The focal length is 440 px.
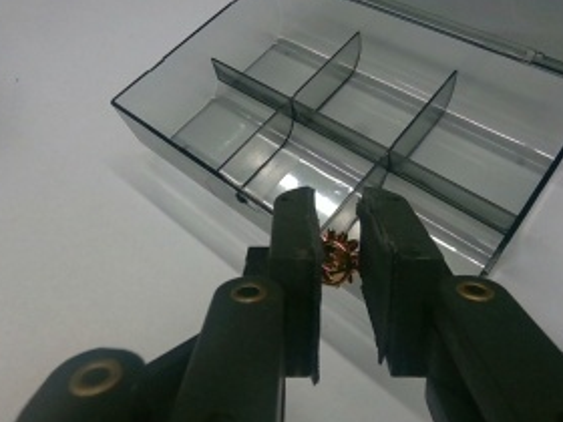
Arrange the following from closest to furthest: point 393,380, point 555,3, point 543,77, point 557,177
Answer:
point 393,380, point 557,177, point 543,77, point 555,3

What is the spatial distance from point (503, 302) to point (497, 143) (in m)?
0.171

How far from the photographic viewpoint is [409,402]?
0.165 meters

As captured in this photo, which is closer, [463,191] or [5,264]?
[463,191]

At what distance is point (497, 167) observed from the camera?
8.11 inches

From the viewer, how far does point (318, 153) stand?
0.228 meters

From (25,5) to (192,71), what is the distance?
0.222 meters

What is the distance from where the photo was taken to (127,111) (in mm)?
207

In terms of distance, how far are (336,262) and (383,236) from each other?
1.9 centimetres

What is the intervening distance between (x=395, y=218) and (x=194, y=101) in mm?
193

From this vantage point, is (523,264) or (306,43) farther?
(306,43)

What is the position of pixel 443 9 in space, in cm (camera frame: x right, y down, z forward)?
(10.3, -12.9, 26.9)

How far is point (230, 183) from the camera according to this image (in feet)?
0.576

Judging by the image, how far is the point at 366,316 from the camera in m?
0.184

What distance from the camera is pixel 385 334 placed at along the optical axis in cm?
7.9

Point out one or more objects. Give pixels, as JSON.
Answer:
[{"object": "smoky clear compartment box", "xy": [377, 109]}]

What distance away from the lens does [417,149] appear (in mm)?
220

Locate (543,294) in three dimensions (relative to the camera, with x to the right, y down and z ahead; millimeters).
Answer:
(108, 34, 175)
